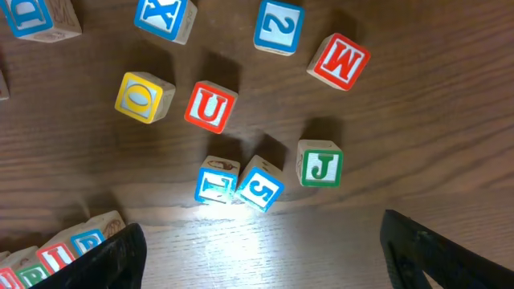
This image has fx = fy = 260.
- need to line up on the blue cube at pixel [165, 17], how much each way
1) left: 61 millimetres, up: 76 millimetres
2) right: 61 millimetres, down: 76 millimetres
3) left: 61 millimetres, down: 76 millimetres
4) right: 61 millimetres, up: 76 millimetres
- 1
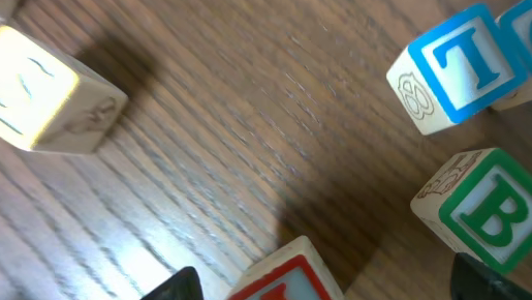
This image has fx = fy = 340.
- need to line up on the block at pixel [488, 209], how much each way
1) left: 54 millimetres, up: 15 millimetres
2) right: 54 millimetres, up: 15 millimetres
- 2
